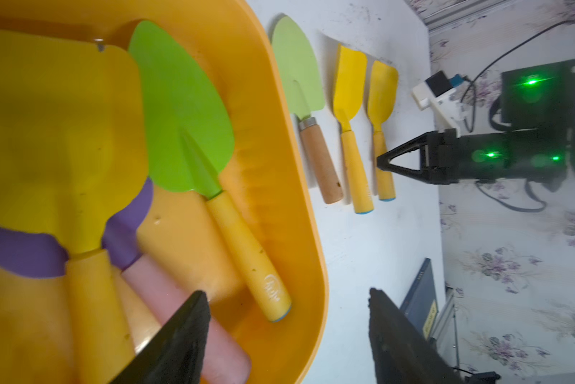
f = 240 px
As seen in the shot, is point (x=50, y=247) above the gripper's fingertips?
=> Yes.
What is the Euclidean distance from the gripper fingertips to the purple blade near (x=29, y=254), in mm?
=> About 128 millimeters.
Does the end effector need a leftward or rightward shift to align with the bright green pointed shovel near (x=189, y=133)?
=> Pretty sure it's left.
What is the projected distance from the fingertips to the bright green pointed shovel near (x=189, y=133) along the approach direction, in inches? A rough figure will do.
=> About 4 inches along the axis.
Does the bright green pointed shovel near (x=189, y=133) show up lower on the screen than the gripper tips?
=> No.
